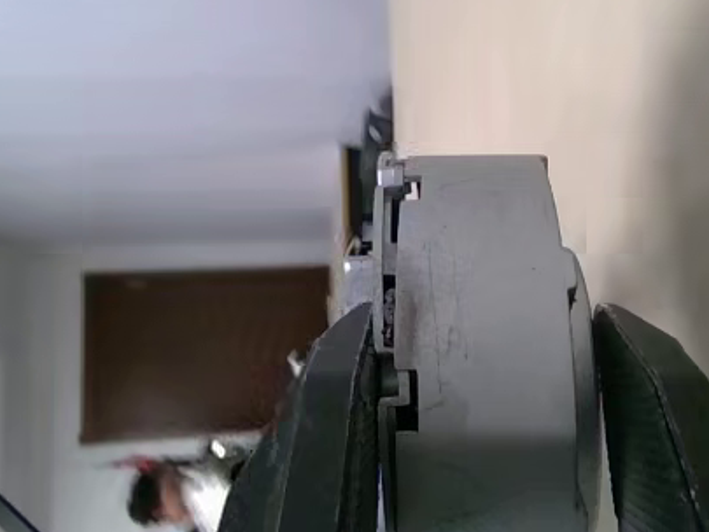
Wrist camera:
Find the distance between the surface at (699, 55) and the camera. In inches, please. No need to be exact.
Approximately 6 in

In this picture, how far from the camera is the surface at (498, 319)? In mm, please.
Approximately 88 mm

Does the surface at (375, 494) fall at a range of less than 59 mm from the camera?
No

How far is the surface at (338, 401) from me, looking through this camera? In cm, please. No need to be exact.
Approximately 8 cm

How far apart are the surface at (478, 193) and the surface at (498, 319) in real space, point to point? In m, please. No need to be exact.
Approximately 0.02 m

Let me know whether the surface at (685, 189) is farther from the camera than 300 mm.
No

